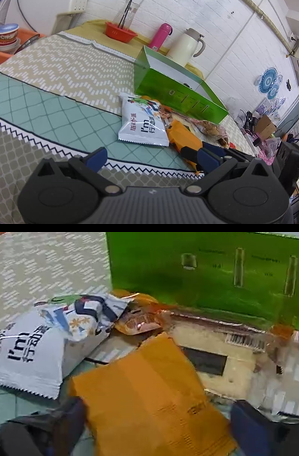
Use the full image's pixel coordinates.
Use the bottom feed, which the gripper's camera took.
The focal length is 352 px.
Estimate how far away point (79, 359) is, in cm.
21.1
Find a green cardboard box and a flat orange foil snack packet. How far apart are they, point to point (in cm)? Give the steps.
Green cardboard box: at (289, 275), depth: about 22.1 cm
Flat orange foil snack packet: at (158, 412), depth: about 14.7 cm
Difference across the image: about 11.1 cm
Depth difference = 22.1 - 14.7 = 7.4 cm
Straight-line distance = sqrt(difference across the image^2 + depth difference^2) = sqrt(11.1^2 + 7.4^2) = 13.3 cm
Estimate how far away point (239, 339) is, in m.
0.213
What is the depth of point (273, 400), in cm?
18.2
